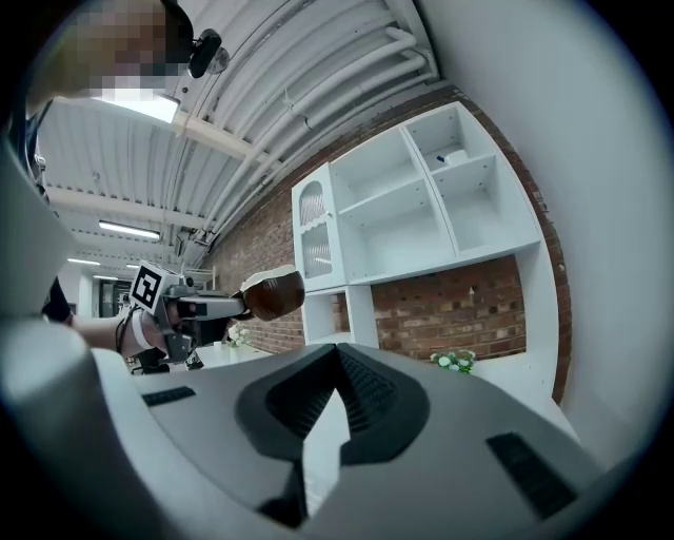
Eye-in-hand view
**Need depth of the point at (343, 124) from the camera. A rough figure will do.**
115 cm.

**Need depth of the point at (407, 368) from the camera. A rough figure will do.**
7 cm.

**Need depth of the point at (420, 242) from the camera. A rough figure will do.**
72 cm.

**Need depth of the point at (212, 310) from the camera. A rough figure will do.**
19 cm.

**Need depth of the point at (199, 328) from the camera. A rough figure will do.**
21 cm.

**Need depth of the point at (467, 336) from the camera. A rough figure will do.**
60 cm.

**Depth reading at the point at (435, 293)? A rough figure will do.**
Its depth is about 71 cm.

